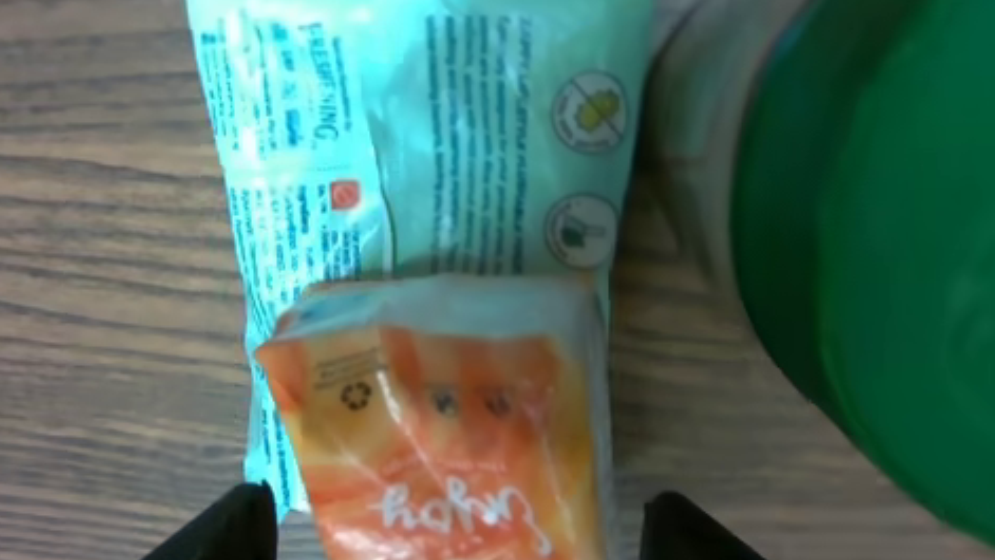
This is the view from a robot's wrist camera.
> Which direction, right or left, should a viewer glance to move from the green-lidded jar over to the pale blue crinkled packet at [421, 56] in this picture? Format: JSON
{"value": "left"}
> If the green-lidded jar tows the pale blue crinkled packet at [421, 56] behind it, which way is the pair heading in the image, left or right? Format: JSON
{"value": "right"}
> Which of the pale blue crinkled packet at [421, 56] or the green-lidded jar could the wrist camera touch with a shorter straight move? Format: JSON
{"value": "the green-lidded jar"}
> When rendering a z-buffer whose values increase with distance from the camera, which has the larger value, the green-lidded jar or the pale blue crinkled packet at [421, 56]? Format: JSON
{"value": "the pale blue crinkled packet"}
